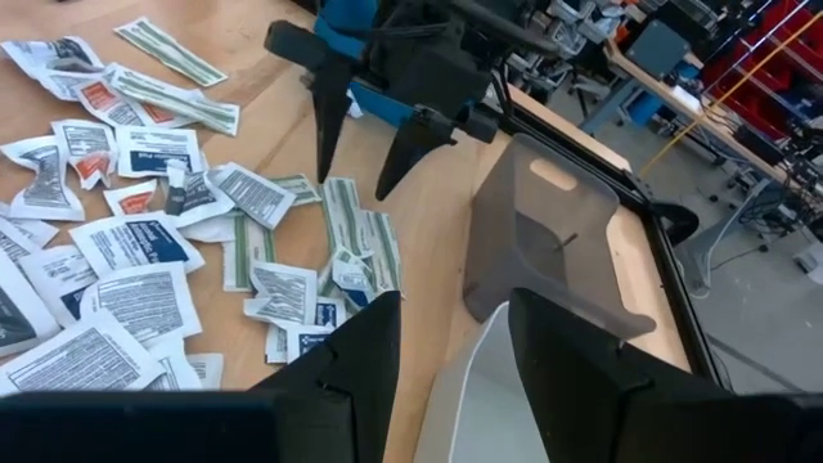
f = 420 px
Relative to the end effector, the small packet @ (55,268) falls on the left.
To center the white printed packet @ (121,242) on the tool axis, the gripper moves 18 centimeters to the left and 3 centimeters down.
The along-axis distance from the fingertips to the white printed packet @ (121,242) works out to 12 centimeters.
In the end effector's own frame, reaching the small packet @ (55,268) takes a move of 20 centimeters to the left, 4 centimeters down and 10 centimeters forward.
